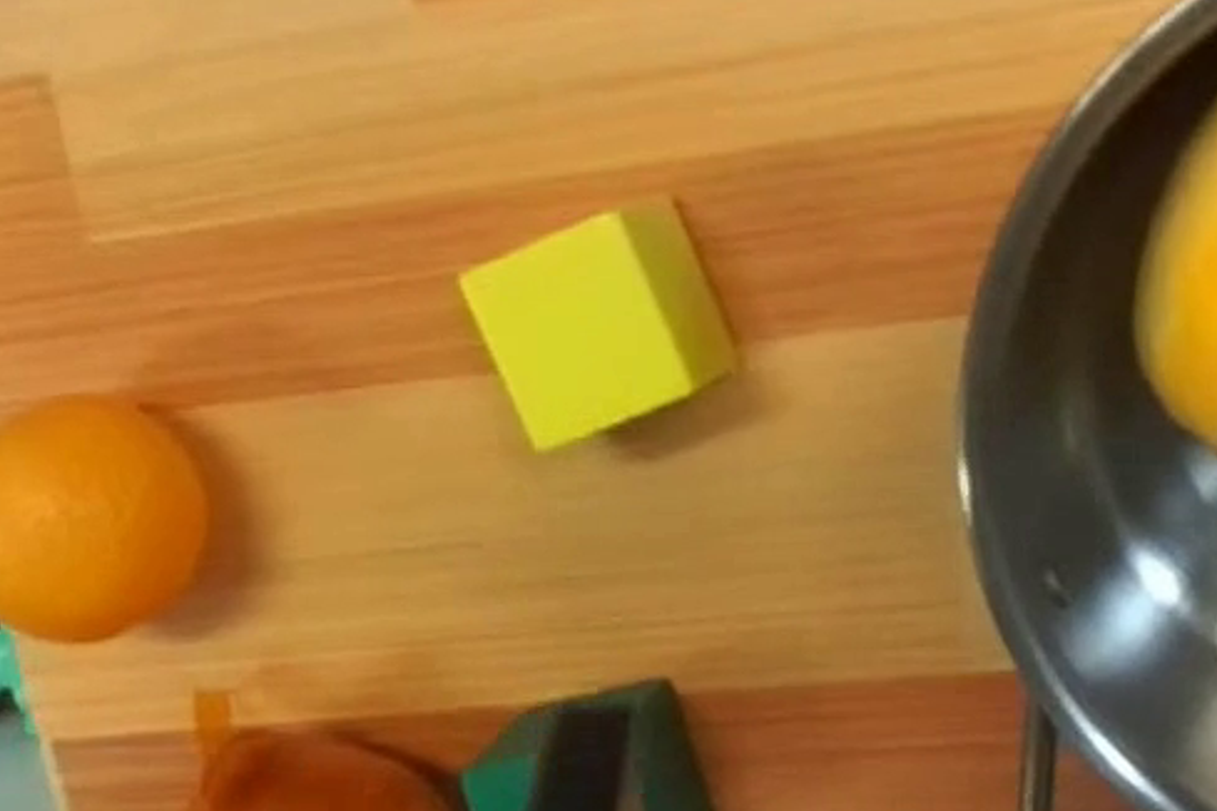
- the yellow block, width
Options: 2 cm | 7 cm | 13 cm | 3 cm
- 3 cm
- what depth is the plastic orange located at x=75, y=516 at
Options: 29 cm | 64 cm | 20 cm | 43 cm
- 29 cm
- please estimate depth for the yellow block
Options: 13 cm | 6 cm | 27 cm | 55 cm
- 27 cm
